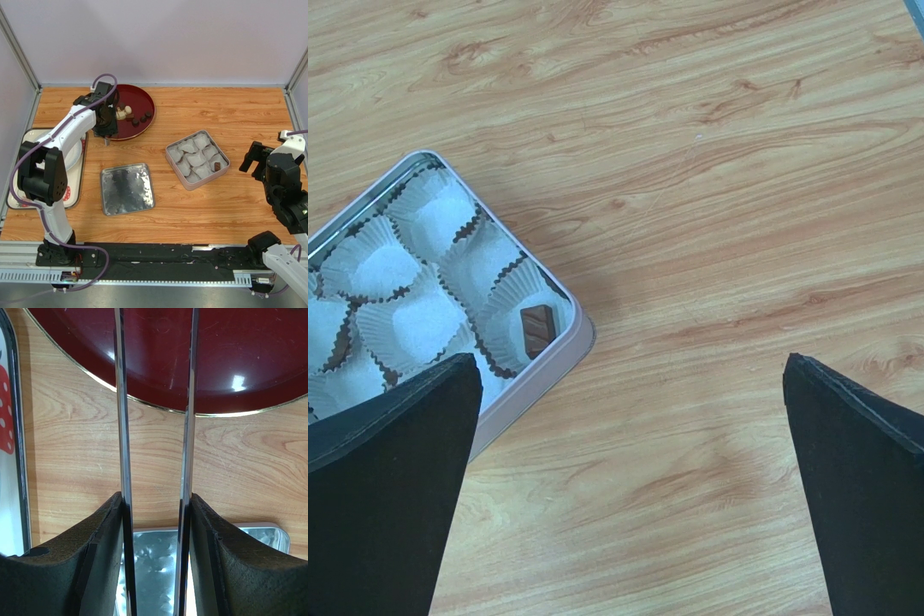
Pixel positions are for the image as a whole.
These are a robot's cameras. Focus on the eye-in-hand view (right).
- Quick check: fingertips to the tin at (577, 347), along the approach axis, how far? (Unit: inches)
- 5.1 inches
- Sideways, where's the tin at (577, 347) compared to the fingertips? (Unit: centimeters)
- 3.5 centimeters left
